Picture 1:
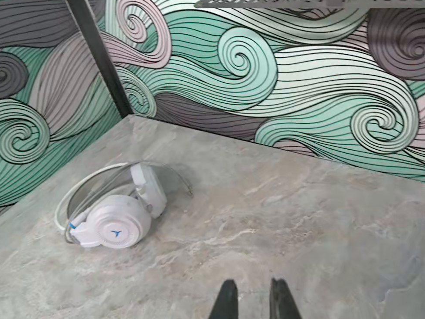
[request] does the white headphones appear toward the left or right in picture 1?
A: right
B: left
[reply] B
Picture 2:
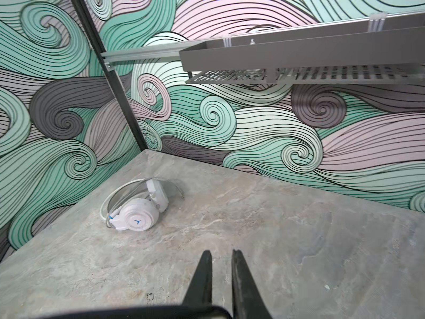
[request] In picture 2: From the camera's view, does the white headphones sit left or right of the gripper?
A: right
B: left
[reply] B
